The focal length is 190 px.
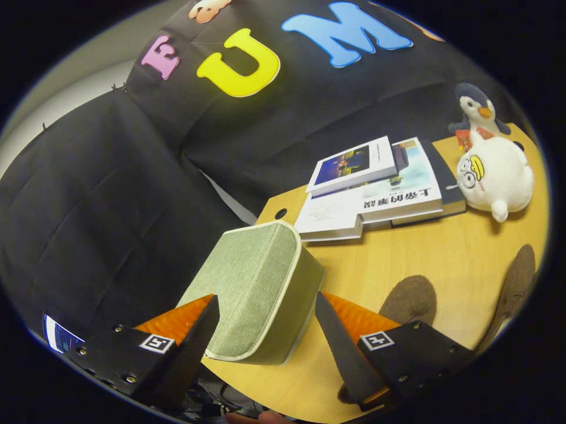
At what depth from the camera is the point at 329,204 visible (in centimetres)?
44.2

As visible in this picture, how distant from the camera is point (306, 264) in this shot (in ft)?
1.12

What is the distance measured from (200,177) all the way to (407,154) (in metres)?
1.06

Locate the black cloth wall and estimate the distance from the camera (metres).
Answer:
(109, 194), 0.686 metres

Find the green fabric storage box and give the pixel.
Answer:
[257, 288]

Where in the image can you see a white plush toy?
(496, 174)

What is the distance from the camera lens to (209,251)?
101.2 cm

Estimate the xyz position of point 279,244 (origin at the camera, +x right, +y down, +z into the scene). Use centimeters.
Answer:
(-0.5, 6.0, 30.6)

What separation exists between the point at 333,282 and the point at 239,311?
0.684 ft

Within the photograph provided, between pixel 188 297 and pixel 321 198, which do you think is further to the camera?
pixel 321 198

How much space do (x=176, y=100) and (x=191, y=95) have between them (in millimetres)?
125

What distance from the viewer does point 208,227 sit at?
1.04m

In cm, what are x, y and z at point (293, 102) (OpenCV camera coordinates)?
(4.6, -44.7, 58.7)

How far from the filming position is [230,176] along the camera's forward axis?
3.350ft

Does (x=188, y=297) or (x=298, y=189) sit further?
(x=298, y=189)

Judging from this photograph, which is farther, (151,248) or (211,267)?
(151,248)

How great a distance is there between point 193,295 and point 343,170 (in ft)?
1.55

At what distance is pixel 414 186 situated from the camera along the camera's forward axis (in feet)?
0.98

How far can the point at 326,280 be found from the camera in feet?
1.22

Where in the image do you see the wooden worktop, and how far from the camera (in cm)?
[434, 247], 26.0 cm

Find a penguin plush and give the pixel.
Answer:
[475,112]

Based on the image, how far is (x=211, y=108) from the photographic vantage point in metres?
0.71
